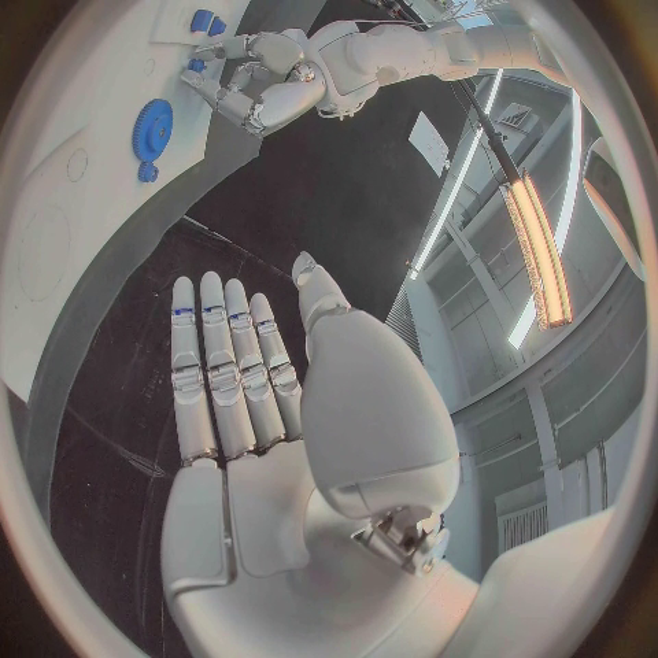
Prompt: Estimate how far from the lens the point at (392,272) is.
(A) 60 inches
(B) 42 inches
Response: B

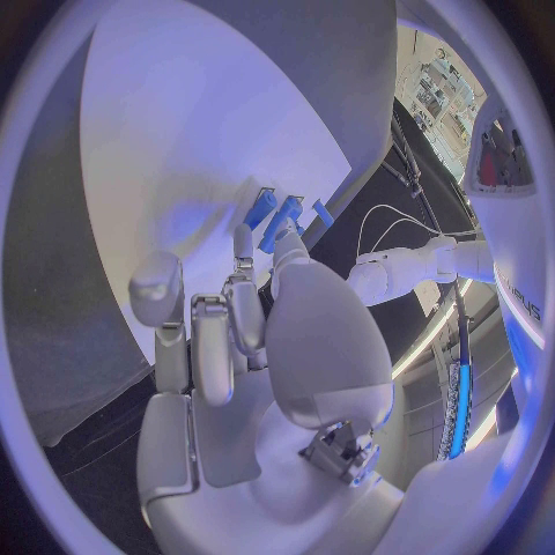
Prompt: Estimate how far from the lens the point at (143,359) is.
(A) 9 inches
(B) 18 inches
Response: A

